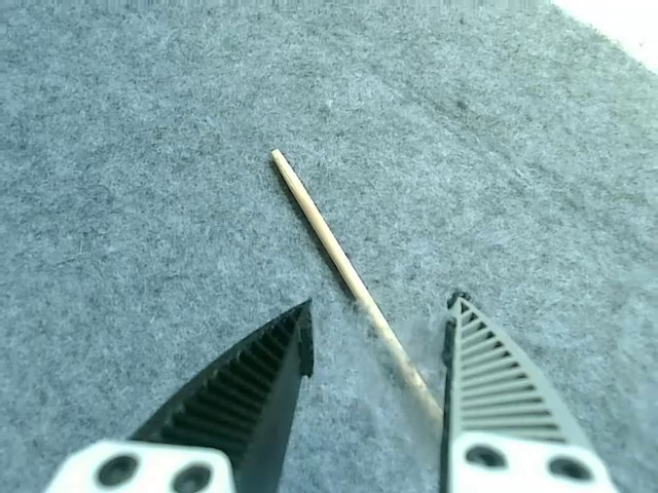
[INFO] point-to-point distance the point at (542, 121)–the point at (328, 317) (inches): 5.2
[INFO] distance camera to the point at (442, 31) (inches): 8.9
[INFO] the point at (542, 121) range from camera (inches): 8.3
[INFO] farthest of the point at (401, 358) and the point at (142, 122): point at (142, 122)
